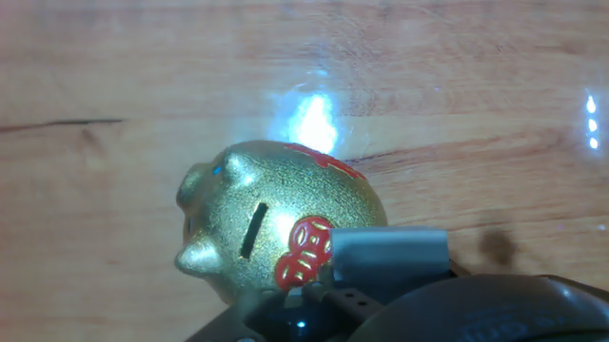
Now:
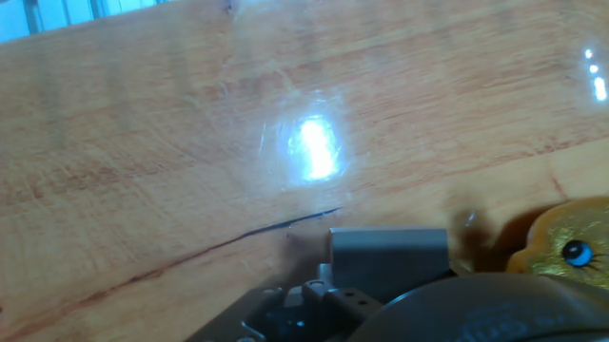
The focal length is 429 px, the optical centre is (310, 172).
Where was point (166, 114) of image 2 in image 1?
[24, 25]
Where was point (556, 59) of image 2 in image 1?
[313, 48]
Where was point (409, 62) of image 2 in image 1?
[204, 25]
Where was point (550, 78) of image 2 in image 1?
[305, 61]
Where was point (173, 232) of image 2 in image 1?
[7, 109]
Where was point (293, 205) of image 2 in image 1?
[94, 110]
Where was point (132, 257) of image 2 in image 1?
out of view
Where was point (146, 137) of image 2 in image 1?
[6, 38]
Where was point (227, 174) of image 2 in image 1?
[54, 77]
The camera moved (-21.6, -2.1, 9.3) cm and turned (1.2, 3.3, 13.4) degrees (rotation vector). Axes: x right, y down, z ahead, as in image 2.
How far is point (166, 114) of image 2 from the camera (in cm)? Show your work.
Match in image 1: (24, 25)
Lens distortion: small
Corrected for the turn = (24, 25) rotated by (-1.2, -3.3, -13.4) degrees = (-38, 104)
Shift in x = -38 − 166 = -204 px
Pixels from centre = -38 − 310 = -348 px
Depth = (focal length × move right − pixels from centre × move ahead) / shift = (429 × (-21.6) − (-348) × 9.3) / (-204) = (-9266.4 − (-3236.4)) / (-204) = -6030 / (-204) = 29.6 cm
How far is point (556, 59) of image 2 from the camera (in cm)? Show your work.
Match in image 1: (313, 48)
Lens distortion: small
Corrected for the turn = (313, 48) rotated by (-1.2, -3.3, -13.4) degrees = (261, 63)
Shift in x = 261 − 556 = -295 px
Pixels from centre = 261 − 310 = -49 px
Depth = (focal length × move right − pixels from centre × move ahead) / shift = (429 × (-21.6) − (-49) × 9.3) / (-295) = (-9266.4 − (-455.7)) / (-295) = -8810.7 / (-295) = 29.9 cm
